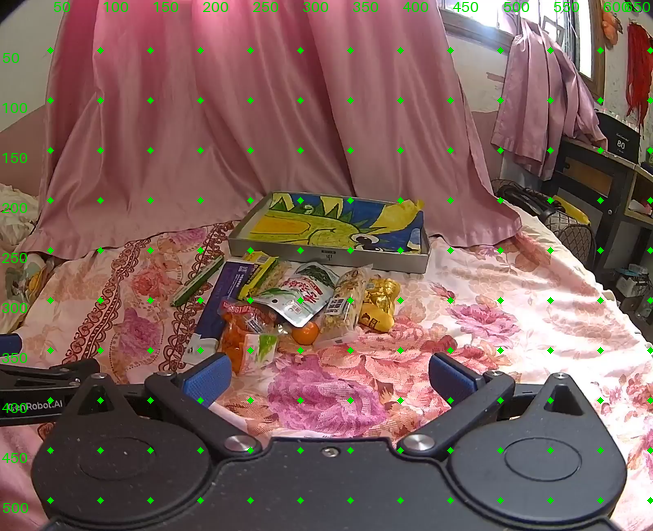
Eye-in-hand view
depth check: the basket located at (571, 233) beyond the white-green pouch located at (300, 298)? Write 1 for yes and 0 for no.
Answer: 1
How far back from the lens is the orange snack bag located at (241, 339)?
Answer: 31.5 centimetres
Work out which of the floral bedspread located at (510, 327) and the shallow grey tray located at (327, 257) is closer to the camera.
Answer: the floral bedspread
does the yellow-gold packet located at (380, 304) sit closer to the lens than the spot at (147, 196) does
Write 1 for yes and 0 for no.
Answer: 1
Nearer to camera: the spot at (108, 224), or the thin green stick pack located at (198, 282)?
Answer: the thin green stick pack located at (198, 282)
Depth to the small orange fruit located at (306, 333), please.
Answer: 37.4 centimetres
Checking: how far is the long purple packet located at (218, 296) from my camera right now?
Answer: 39.9 centimetres
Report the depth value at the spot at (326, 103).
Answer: 64.3 centimetres
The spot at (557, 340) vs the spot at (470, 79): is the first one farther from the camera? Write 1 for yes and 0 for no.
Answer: 0
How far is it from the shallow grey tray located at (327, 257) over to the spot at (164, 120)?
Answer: 55.3 centimetres
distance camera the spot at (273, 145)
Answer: 67.0 centimetres
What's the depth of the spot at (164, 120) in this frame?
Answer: 60.3 centimetres
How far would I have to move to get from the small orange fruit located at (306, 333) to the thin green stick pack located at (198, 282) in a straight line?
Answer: 20.9 centimetres
